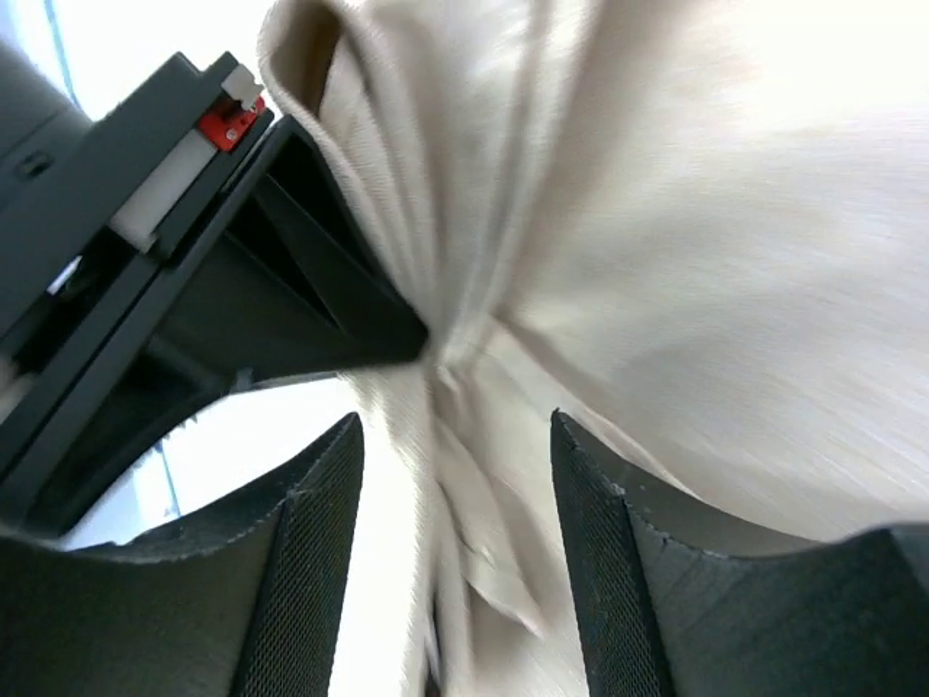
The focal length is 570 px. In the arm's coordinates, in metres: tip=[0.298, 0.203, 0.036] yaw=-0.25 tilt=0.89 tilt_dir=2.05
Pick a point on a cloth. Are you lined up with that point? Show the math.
Cloth: pixel (646, 211)
Where the gripper would land if it went straight down: (522, 398)
Offset right in the image ≈ 0.035 m
Offset up in the image ≈ 0.055 m
Image right, in the arm's axes = (cos(yaw), sin(yaw)) = (cos(-0.25), sin(-0.25)) = (0.969, -0.247)
Image up, in the arm's axes = (-sin(yaw), cos(yaw)) = (0.247, 0.969)
Move = offset right * image right + offset up * image up = 0.035 * (0.969, -0.247) + 0.055 * (0.247, 0.969) = (0.048, 0.045) m
Goal = tip + move = (0.298, 0.203) + (0.048, 0.045) = (0.346, 0.248) m
Length of the move = sqrt(0.048^2 + 0.045^2) = 0.066 m
Lined up (within 0.02 m)? 0.066 >= 0.02, so no
